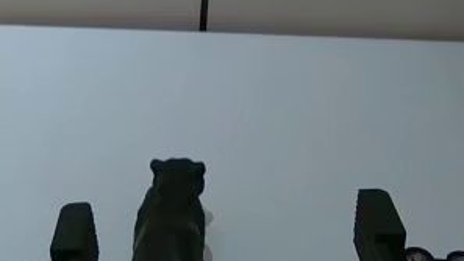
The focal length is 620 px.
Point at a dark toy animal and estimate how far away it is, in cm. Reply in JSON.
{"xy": [169, 257], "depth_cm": 20.1}
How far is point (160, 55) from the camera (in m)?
0.373
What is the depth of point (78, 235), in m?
0.164
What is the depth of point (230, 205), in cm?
30.3
